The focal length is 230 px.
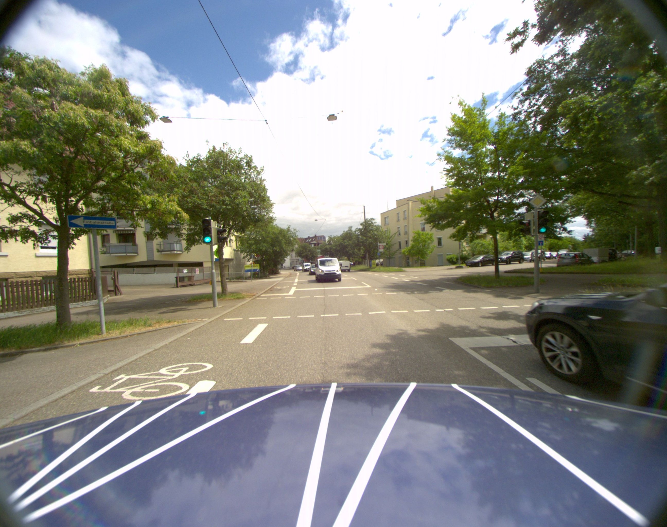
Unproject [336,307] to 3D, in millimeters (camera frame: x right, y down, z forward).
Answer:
(57, 1575, 8973)

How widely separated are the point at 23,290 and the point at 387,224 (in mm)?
49708

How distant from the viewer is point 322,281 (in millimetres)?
20974

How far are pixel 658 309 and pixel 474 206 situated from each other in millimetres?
11175

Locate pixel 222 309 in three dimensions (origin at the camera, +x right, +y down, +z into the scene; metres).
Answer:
(-4.42, 1.69, 9.19)

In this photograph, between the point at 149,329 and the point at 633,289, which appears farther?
the point at 633,289

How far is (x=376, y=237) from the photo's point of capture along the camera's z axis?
37.9 metres

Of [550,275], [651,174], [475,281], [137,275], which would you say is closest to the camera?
[651,174]

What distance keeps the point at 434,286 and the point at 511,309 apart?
274 inches

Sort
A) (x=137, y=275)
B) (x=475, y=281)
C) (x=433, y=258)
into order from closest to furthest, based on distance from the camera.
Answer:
1. (x=475, y=281)
2. (x=137, y=275)
3. (x=433, y=258)

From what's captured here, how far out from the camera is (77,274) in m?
12.7

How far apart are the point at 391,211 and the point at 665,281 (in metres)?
40.6

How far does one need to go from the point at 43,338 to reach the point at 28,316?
20.6 ft

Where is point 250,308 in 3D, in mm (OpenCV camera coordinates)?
(-3360, 1666, 9326)

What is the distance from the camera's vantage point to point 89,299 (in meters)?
10.8

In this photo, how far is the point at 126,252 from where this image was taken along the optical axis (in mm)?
24588

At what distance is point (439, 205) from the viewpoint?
577 inches

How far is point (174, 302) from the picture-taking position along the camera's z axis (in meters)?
11.9

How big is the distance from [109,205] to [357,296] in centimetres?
939

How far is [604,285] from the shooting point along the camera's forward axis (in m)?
10.1

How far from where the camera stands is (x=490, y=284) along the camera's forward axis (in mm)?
13074

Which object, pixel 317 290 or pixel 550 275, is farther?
pixel 550 275

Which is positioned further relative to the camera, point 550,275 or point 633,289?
point 550,275
